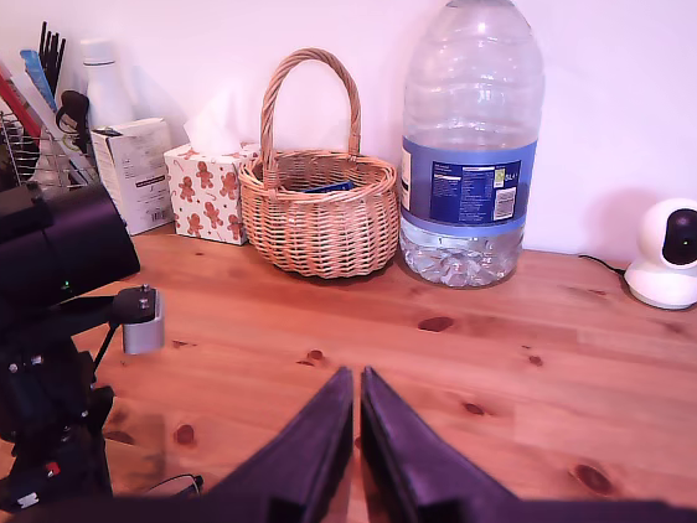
From the lens, the wicker basket at (319, 208) is about 644 mm away.
From the lens, pixel (447, 8) is about 616 mm away.
From the lens, pixel (541, 123) is about 694 mm away.
From the lens, pixel (571, 472) is about 434 mm away.
From the lens, pixel (465, 84) is about 586 mm away.
From the lens, pixel (552, 223) is about 749 mm away.
From the lens, pixel (542, 62) is about 624 mm away.
Going straight from the wicker basket at (319, 208) to pixel (542, 62) covers 294 mm.
